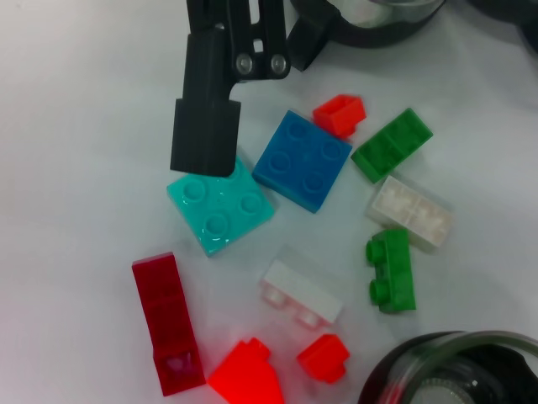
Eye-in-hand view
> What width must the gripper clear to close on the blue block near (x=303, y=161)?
1.2 inches
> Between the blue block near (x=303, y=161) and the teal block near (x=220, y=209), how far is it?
1.5 inches
